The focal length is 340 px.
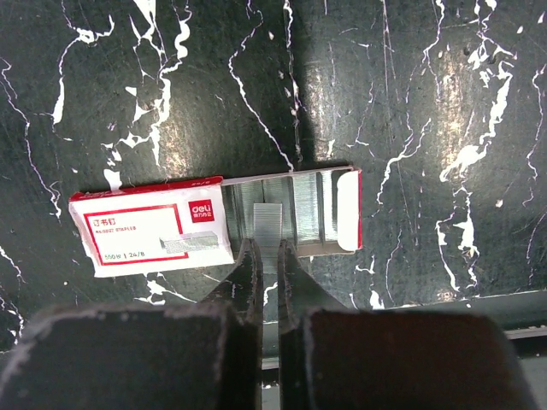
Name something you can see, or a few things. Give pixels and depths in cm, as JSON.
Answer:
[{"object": "staple box", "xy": [205, 223], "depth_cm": 14.9}, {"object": "thin grey staple strip", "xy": [268, 219], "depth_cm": 15.0}]

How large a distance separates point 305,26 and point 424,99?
0.058 metres

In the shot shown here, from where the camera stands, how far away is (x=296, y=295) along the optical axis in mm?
89

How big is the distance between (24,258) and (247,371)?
16.5 centimetres

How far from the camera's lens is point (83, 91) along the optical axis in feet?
0.456

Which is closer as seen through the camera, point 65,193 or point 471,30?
point 471,30

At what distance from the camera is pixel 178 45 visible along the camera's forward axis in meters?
0.133

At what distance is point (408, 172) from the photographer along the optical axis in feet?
0.501

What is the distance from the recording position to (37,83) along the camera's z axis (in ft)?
0.452

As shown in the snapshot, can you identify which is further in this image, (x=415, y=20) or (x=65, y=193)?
(x=65, y=193)

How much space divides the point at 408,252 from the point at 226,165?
0.324 ft

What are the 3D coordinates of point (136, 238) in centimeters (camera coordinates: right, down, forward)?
(-6.3, 1.4, 15.0)

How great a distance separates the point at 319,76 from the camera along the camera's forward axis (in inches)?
5.44

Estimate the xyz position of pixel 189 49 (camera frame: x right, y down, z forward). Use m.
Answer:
(-0.035, -0.064, 0.134)

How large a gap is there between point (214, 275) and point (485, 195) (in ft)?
0.451

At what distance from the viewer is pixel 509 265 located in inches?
6.72

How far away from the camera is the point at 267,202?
0.493 ft
